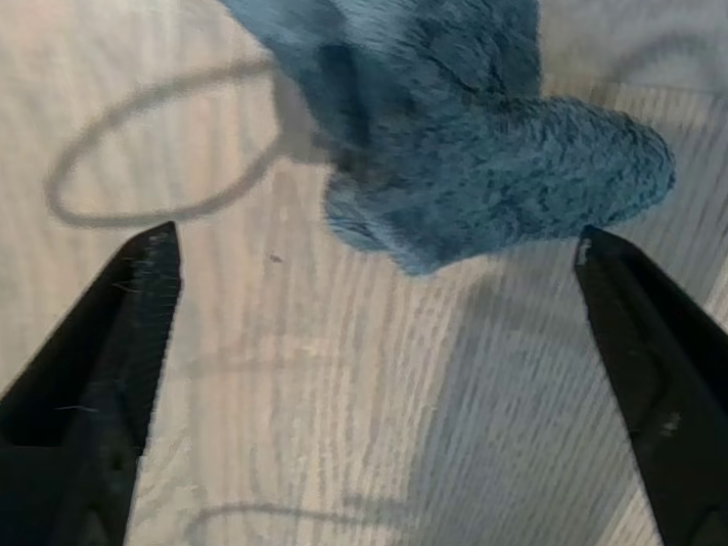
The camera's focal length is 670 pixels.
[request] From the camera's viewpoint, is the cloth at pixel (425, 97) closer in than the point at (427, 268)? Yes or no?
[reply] yes
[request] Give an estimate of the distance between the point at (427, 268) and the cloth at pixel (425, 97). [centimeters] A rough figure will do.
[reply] 8 cm
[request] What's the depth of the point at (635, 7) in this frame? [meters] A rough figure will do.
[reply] 0.22 m
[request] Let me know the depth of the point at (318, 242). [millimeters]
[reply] 277 mm
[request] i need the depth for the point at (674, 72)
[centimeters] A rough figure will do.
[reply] 23 cm
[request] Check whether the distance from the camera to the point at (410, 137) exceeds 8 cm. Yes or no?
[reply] yes
